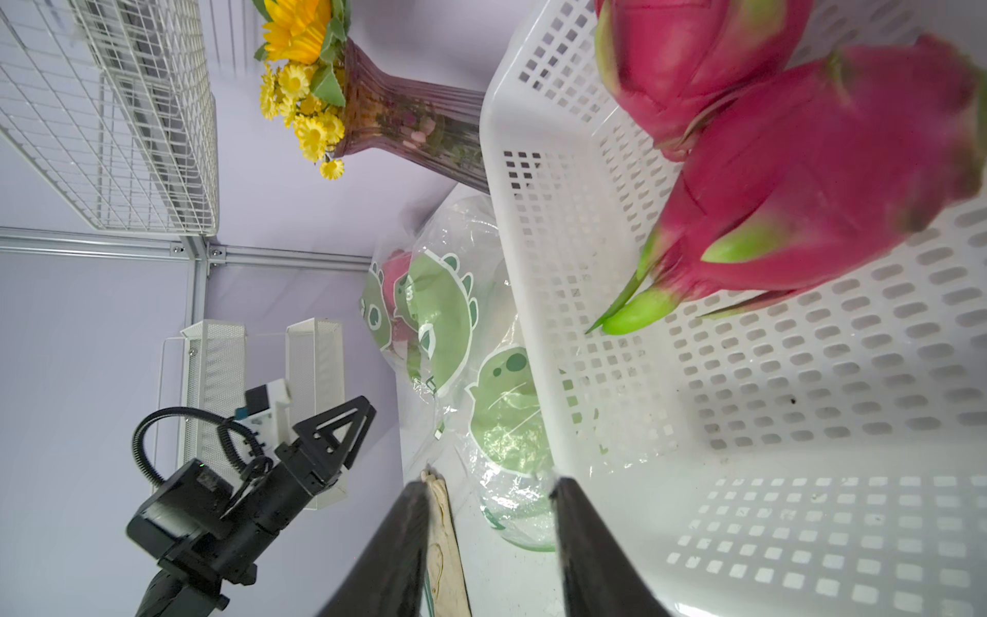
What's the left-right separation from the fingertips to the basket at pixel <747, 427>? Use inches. That's 6.6 in to the right.
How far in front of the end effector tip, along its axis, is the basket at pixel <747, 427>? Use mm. Close to 105 mm.
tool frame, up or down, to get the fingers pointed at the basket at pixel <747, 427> Go down.
